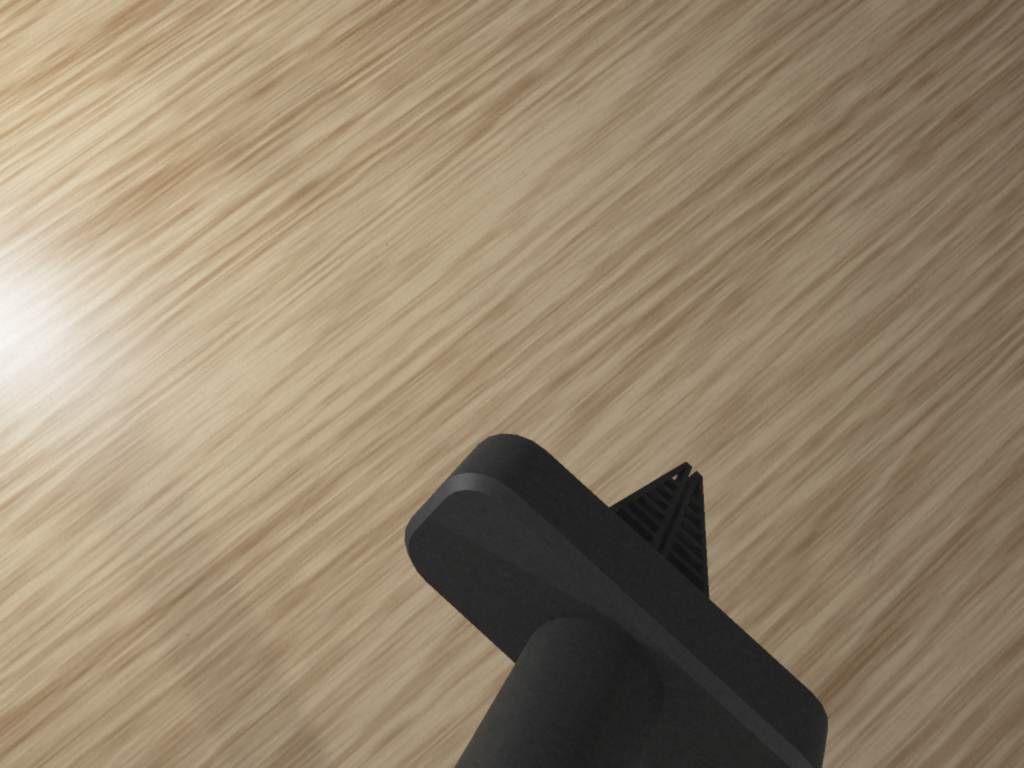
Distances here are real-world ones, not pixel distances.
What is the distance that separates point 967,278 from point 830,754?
30.7 cm

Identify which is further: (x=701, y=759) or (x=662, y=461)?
(x=662, y=461)

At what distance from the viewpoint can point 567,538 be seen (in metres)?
0.237

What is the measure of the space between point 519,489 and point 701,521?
0.341 feet

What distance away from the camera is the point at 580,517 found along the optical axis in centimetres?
24.5

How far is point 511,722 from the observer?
0.209 meters

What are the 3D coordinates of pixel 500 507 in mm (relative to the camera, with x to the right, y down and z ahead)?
(-3, 34, 237)

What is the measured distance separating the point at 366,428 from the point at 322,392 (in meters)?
0.037

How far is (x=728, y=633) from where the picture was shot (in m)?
0.249

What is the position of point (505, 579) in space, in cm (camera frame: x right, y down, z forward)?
(-0.2, 5.7, 24.8)

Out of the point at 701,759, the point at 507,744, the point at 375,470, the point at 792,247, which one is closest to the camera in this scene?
the point at 507,744

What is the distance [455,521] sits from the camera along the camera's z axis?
246mm

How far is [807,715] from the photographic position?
24.6 cm

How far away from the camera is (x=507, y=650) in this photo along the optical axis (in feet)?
0.858

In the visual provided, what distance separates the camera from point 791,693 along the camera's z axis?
0.248 meters

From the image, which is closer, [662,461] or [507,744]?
[507,744]

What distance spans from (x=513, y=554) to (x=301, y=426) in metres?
0.314

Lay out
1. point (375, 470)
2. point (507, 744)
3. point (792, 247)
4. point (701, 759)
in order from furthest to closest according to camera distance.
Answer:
point (792, 247) → point (375, 470) → point (701, 759) → point (507, 744)

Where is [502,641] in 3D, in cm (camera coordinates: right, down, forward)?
(-0.3, 7.9, 26.1)

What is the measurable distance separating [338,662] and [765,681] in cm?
31.2

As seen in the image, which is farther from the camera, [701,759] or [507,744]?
[701,759]

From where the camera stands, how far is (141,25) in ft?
1.963

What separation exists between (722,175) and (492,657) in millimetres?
342
